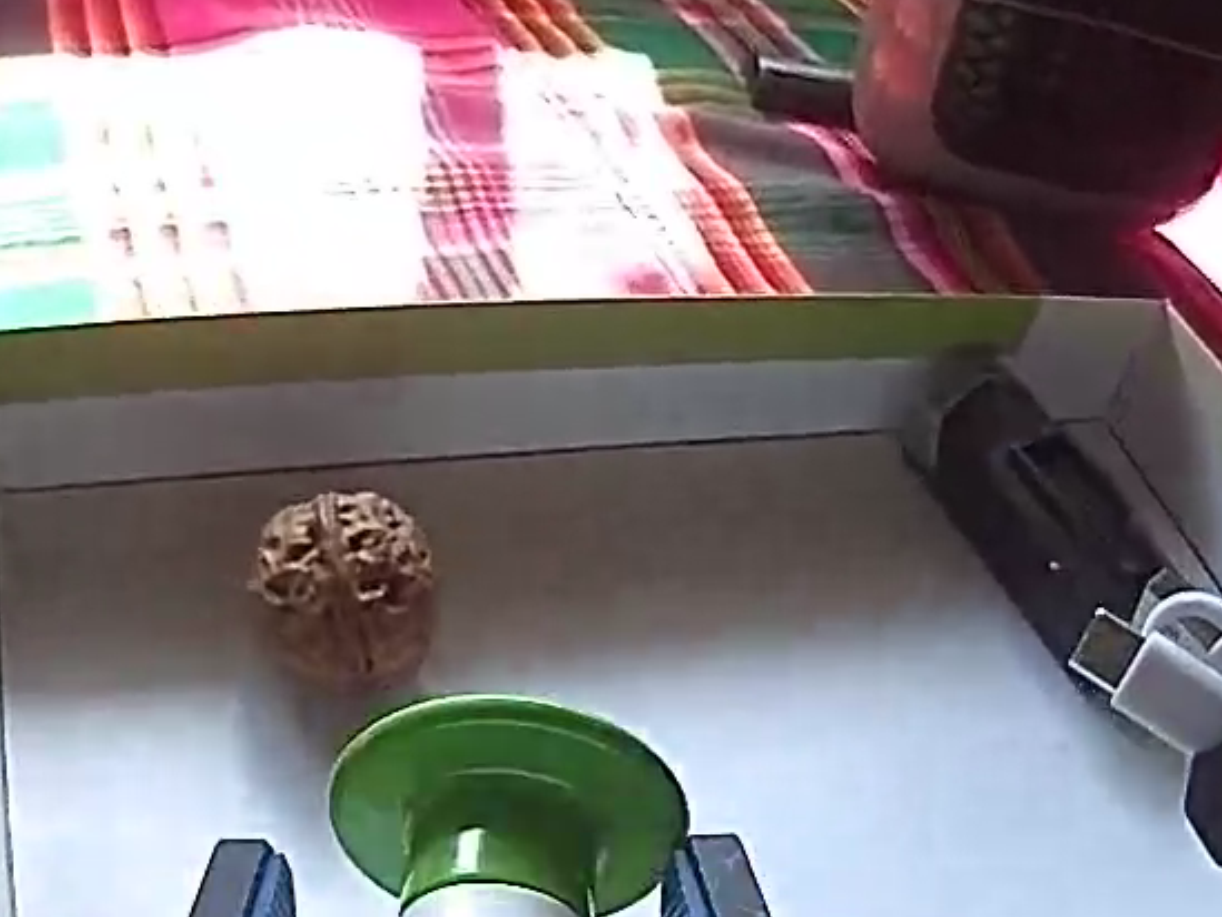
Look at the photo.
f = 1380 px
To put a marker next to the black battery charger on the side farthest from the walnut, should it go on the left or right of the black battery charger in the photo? Right
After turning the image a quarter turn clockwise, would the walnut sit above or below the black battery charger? Above
